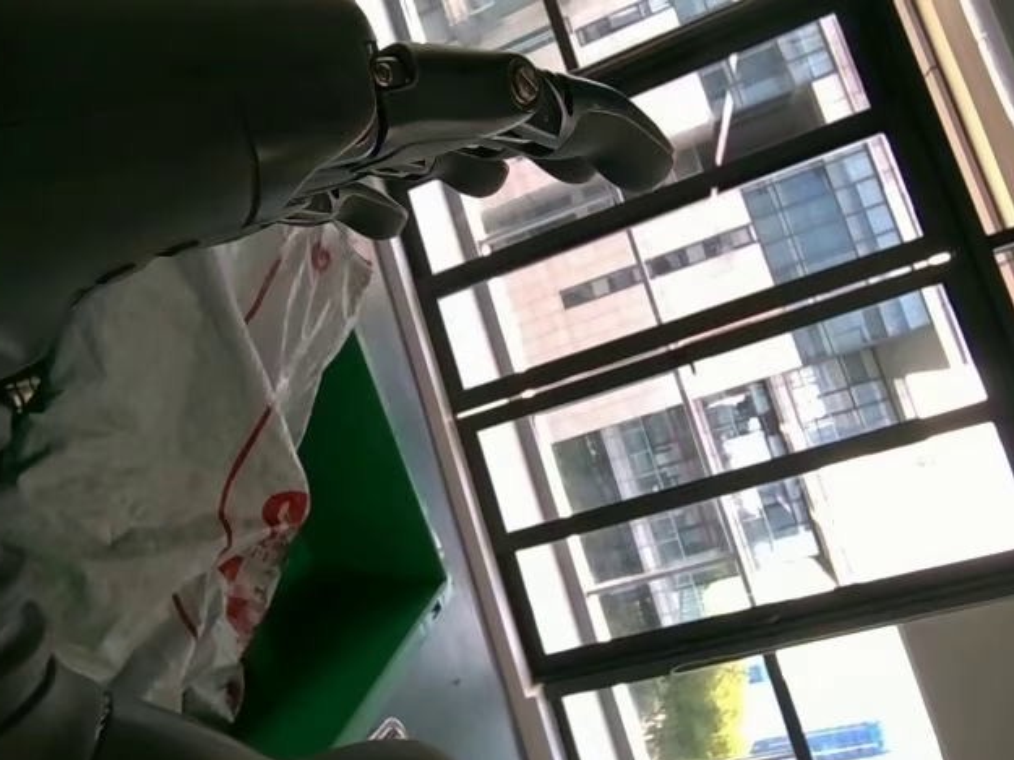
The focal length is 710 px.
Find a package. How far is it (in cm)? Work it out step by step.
Position in the image: (151, 458)
Opposite edges: (41, 392), (306, 487)
Size in the image = √((306 - 41)² + (487 - 392)²) = 282 px
Actual size ≈ 14.4 cm
Depth = focal length · actual size / size in the image = 710 · 14.4 / 282 = 36.3 cm
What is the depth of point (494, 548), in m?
2.934
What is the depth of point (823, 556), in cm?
259.9
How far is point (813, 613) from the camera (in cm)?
259.4
